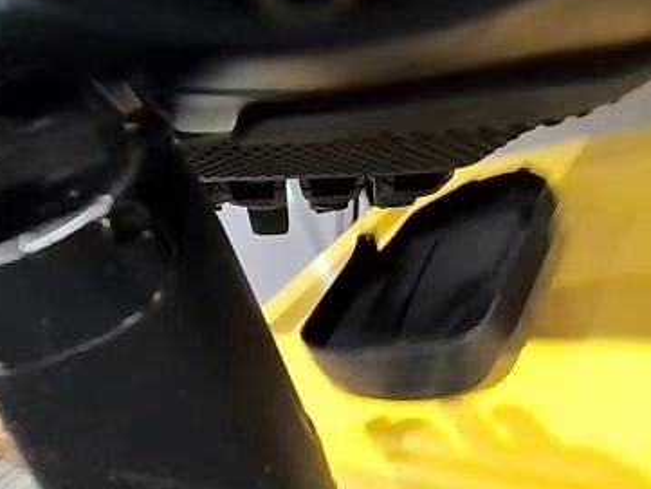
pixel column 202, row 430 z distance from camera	2.4 in
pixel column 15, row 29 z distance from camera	2.0 in
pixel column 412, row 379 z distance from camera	12.6 in
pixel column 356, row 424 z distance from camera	13.0 in
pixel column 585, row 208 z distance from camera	17.9 in
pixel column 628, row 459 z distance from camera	9.4 in
